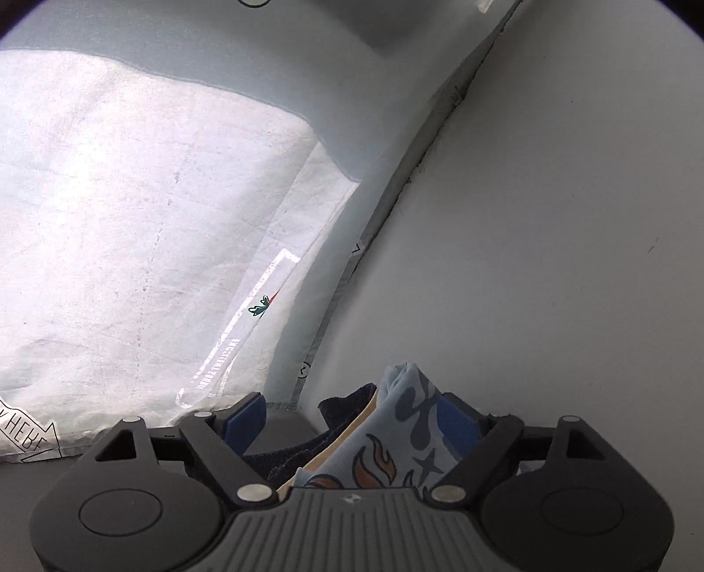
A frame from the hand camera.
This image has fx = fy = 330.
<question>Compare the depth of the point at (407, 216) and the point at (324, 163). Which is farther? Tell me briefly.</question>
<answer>The point at (407, 216) lies farther out.</answer>
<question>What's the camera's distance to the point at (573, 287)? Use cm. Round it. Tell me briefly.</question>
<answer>Roughly 23 cm.</answer>
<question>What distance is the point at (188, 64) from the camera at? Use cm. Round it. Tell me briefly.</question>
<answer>Depth: 12 cm.</answer>
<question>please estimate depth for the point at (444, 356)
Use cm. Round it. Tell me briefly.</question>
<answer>About 31 cm from the camera.</answer>
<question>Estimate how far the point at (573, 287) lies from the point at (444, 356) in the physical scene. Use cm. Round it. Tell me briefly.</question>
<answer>My estimate is 14 cm.</answer>
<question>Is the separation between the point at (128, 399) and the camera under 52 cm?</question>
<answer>Yes</answer>
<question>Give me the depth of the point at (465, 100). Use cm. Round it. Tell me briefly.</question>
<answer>Its depth is about 26 cm.</answer>
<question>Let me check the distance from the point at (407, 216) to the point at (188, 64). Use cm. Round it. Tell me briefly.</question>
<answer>My estimate is 25 cm.</answer>
